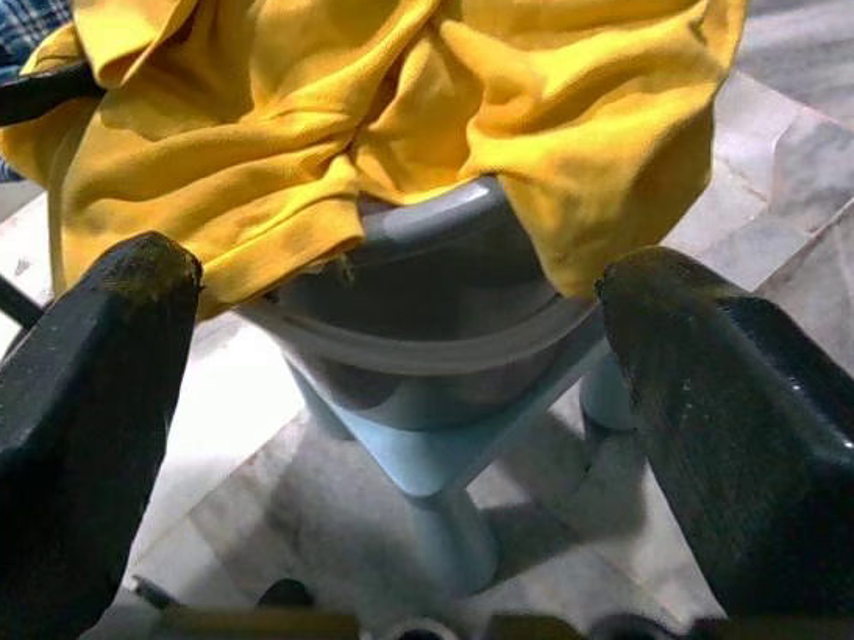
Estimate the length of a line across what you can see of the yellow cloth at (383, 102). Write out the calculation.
Real size ≈ 24.2 cm
Edges: (74, 102), (709, 102)
Size in the image = 709 − 74 = 635 px
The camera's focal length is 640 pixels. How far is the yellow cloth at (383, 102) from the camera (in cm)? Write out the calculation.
Distance from the camera = focal length × real size ÷ size in the image = 640 × 24.2 ÷ 635 = 24.4 cm
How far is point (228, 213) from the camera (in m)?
0.22
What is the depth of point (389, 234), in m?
0.23
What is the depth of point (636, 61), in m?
0.23
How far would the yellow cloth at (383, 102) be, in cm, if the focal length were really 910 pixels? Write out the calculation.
Distance from the camera = focal length × real size ÷ size in the image = 910 × 24.2 ÷ 635 = 34.7 cm
